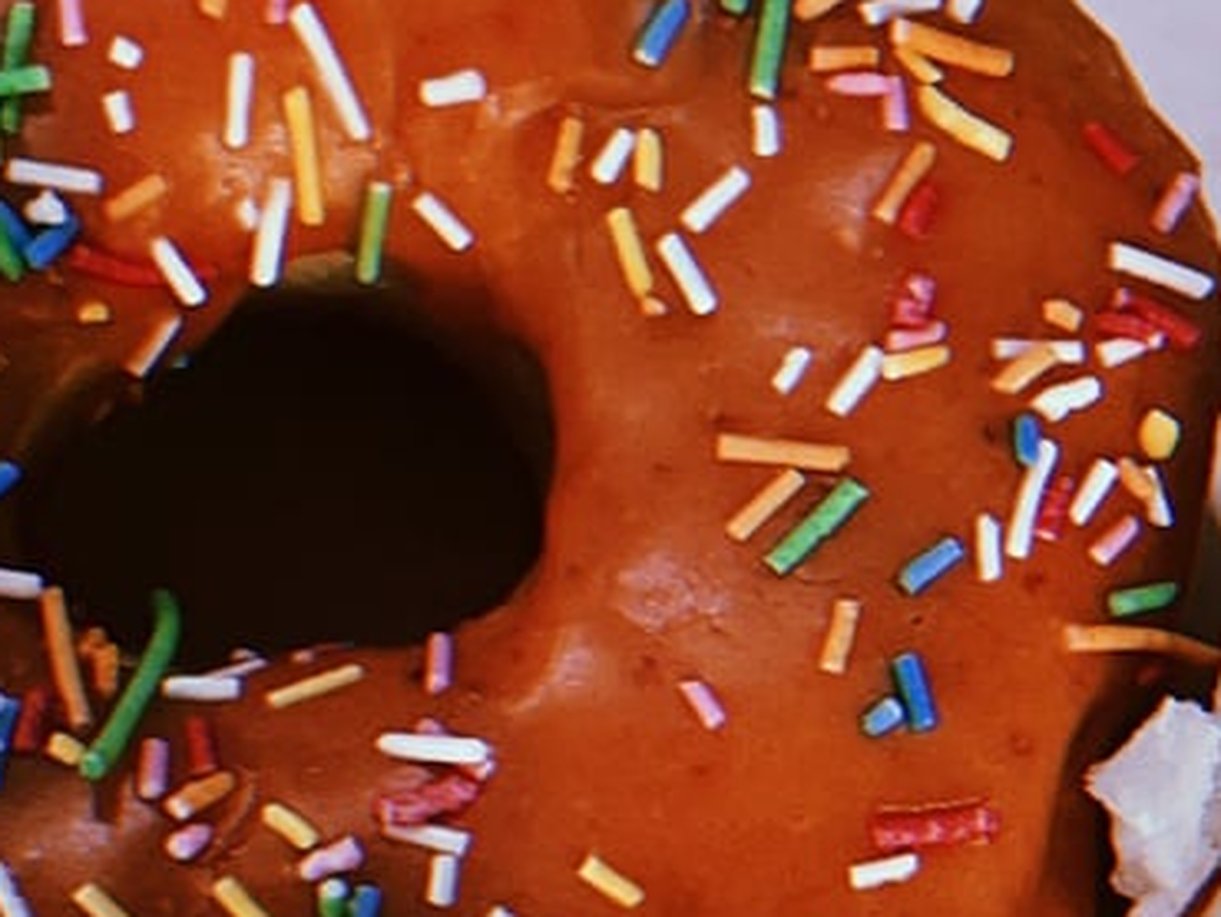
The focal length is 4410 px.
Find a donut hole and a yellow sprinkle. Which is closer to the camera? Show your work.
Donut hole: pixel (302, 481), depth ≈ 23.4 cm
Yellow sprinkle: pixel (1139, 643), depth ≈ 20.2 cm
Compare the depths: 20.2 < 23.4
Answer: yellow sprinkle
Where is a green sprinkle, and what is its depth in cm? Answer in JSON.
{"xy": [137, 690], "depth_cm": 20.5}
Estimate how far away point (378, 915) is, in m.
0.200
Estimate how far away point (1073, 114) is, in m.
0.206
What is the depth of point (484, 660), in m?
0.204
